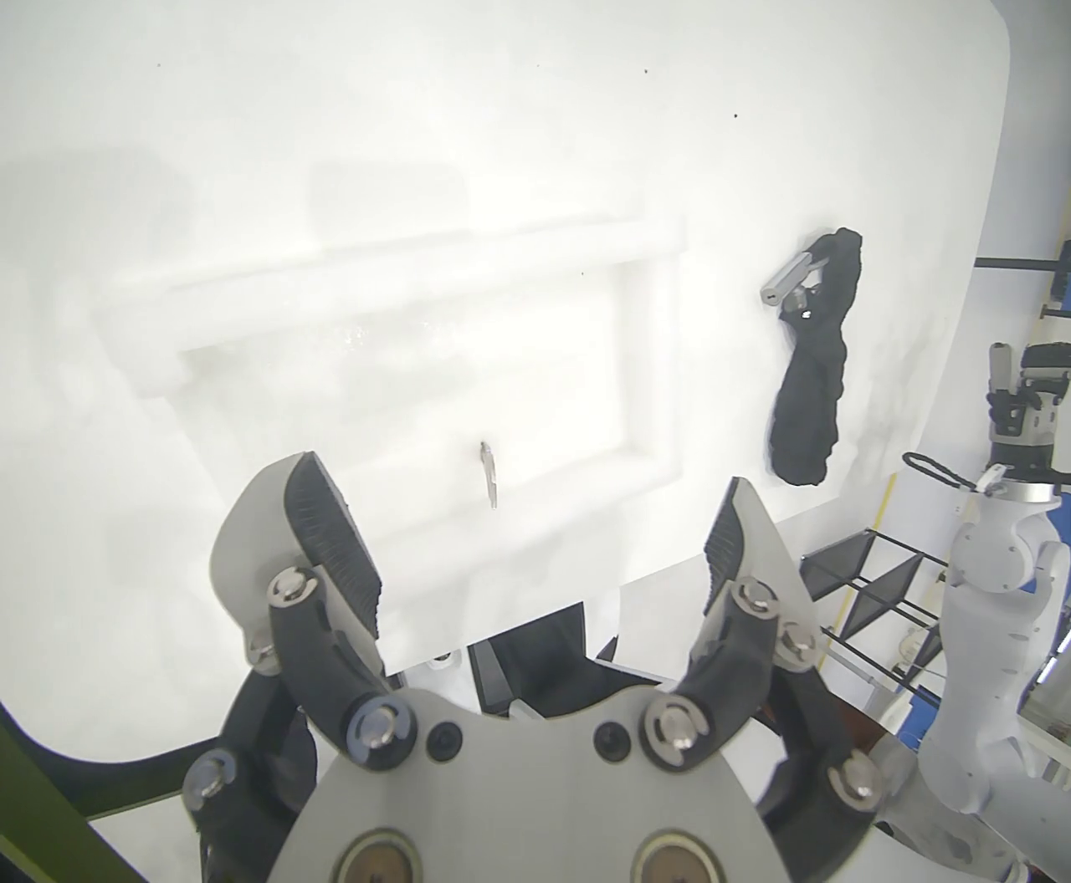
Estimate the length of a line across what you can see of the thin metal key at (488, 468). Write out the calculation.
Actual size ≈ 4.0 cm
Edge pixels: (484, 442), (496, 507)
Apparent size = √((496 - 484)² + (507 - 442)²) = 66 px
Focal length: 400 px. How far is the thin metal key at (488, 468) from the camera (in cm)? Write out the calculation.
Distance = focal length · actual size / apparent size = 400 · 4.0 / 66 = 24.2 cm
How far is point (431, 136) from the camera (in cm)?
18.3
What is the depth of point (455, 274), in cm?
18.7
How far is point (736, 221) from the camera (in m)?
0.282
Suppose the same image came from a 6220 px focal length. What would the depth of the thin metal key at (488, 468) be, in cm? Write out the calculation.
Distance = focal length · actual size / apparent size = 6220 · 4.0 / 66 = 377.0 cm
